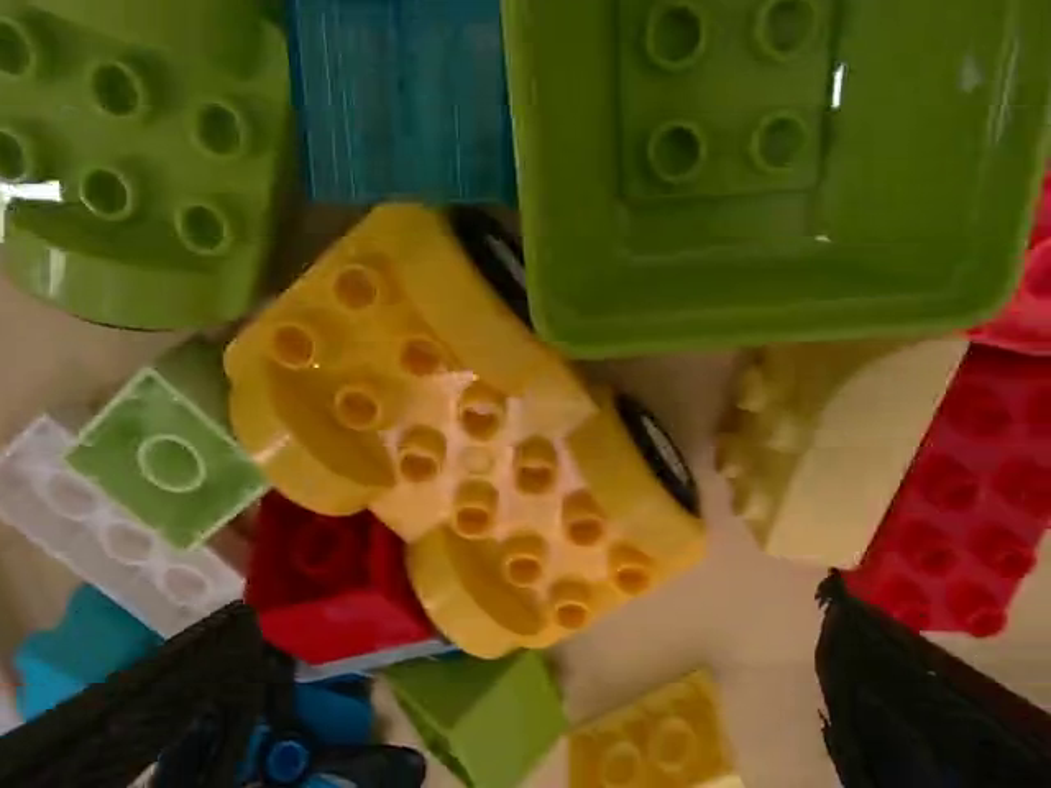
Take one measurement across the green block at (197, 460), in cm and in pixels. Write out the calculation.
Real span: about 3.2 cm
Endpoints: (123, 386), (243, 506)
Span in pixels = sqrt((243 - 123)^2 + (506 - 386)^2) = 170 px
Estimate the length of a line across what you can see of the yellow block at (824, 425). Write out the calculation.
Real span: about 3.6 cm
Endpoints: (737, 383), (907, 466)
Span in pixels = sqrt((907 - 737)^2 + (466 - 383)^2) = 189 px
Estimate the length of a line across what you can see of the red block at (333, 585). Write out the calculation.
Real span: about 3.8 cm
Endpoints: (249, 569), (418, 603)
Span in pixels = sqrt((418 - 249)^2 + (603 - 569)^2) = 172 px
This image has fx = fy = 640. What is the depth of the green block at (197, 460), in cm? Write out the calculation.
Distance = focal length * real span / span in pixels = 640 * 3.2 / 170 = 12.0 cm
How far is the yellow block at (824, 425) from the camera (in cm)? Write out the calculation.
Distance = focal length * real span / span in pixels = 640 * 3.6 / 189 = 12.2 cm
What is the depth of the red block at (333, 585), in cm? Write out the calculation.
Distance = focal length * real span / span in pixels = 640 * 3.8 / 172 = 14.1 cm
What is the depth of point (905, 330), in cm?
8.9
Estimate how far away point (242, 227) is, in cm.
11.2
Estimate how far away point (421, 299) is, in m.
0.110
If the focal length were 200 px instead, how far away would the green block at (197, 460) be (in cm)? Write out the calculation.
Distance = focal length * real span / span in pixels = 200 * 3.2 / 170 = 3.8 cm
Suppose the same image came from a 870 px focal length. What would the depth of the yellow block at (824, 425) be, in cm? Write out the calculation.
Distance = focal length * real span / span in pixels = 870 * 3.6 / 189 = 16.6 cm
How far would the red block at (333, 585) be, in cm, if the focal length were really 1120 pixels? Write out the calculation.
Distance = focal length * real span / span in pixels = 1120 * 3.8 / 172 = 24.7 cm
